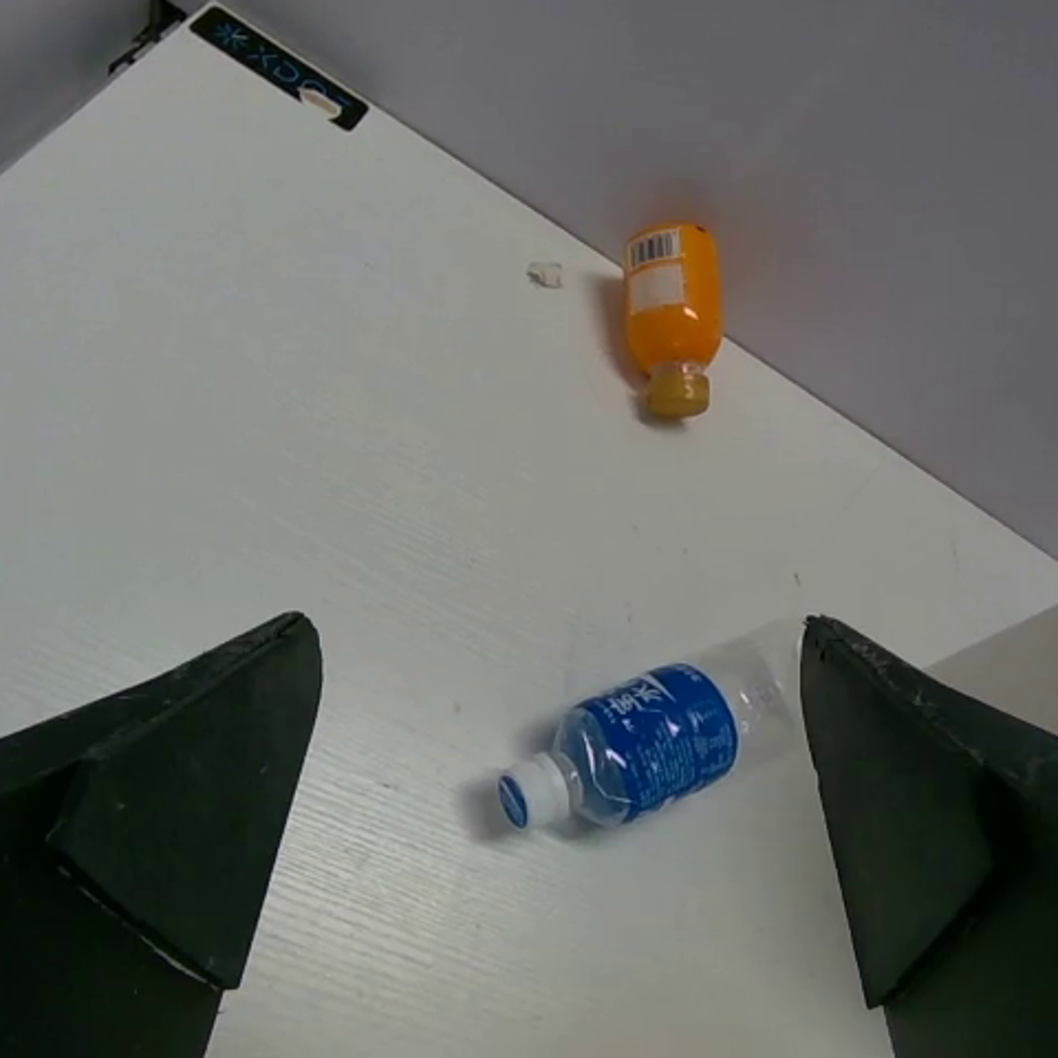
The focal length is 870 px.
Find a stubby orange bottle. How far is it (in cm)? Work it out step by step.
Location: (671, 263)
Opposite edges: (668, 226), (678, 417)
Size in the image = sqrt((678 - 668)**2 + (417 - 226)**2) = 191 px
Actual size ~ 12.4 cm
Distance = focal length * actual size / size in the image = 870 * 12.4 / 191 = 56.5 cm
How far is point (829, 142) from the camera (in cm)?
51.4
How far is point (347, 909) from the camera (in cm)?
36.7
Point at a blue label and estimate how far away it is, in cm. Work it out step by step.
Location: (671, 726)
Opposite edges: (641, 675), (690, 793)
Size in the image = sqrt((690 - 641)**2 + (793 - 675)**2) = 128 px
Actual size ~ 6.1 cm
Distance = focal length * actual size / size in the image = 870 * 6.1 / 128 = 41.5 cm
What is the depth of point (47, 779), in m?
0.078
